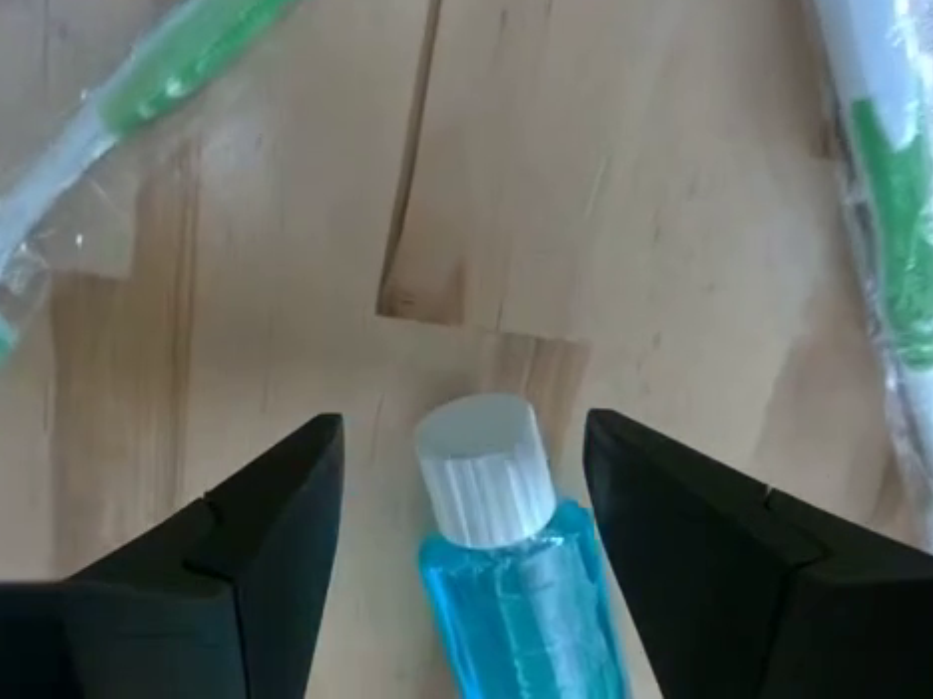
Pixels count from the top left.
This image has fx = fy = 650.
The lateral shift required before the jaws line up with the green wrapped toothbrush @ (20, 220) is 0.077m to the left.
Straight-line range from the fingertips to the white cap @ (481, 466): 0.011m.
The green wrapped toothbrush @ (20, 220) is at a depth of 0.108m.
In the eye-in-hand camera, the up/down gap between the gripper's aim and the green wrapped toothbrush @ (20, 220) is 0.036m up.
